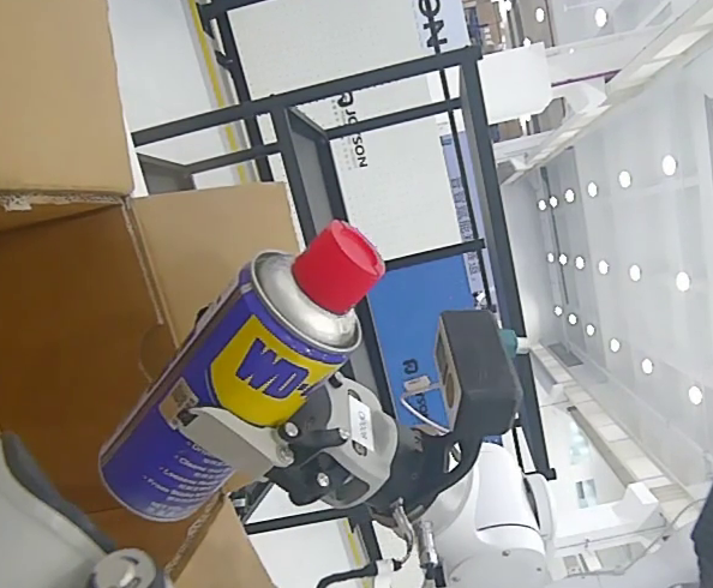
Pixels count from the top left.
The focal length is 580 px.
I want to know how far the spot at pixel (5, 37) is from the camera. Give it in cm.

31.1 cm

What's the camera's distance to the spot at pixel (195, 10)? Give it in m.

3.063 m

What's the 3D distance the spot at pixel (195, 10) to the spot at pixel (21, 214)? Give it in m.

3.017 m

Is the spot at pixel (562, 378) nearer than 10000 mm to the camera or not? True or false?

true

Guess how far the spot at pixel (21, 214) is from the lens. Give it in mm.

372 mm

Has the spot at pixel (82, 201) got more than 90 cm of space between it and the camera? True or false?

false

